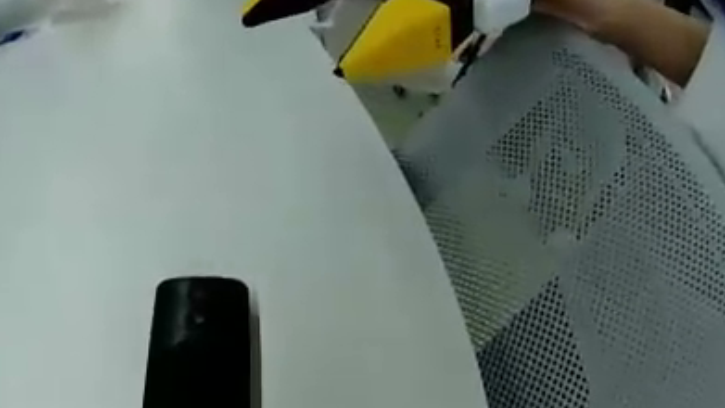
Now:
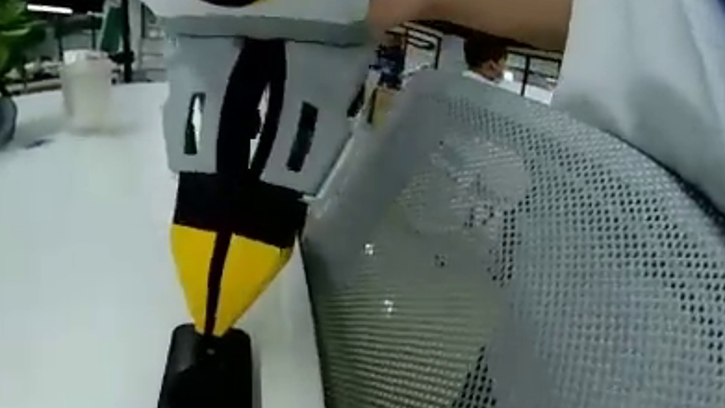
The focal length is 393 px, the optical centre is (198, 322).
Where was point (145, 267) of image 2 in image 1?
[244, 200]
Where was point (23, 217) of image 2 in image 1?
[41, 137]
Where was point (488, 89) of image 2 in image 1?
[619, 67]
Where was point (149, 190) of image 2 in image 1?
[190, 84]
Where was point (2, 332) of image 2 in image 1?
[98, 323]
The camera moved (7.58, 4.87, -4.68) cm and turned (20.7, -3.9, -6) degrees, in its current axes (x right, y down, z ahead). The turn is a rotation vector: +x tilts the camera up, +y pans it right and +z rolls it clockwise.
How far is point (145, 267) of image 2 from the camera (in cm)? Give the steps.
Match in image 1: (244, 200)
Lens distortion: small
With the camera's turn undone = (244, 200) rotated by (-20.7, 3.9, 6) degrees = (274, 352)
Parallax in x = 274 - 145 = 129 px
Pixels from centre = 274 - 198 = 76 px
Depth = (focal length · move right - pixels from centre · move ahead) / parallax = (393 · 7.58 - 76 · (-4.68)) / 129 = (2978.94 - (-355.68)) / 129 = 3334.62 / 129 = 25.8 cm
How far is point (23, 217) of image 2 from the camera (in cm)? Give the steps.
Match in image 1: (41, 137)
Lens distortion: too large to triangulate
Estimated depth ≈ 32.0 cm
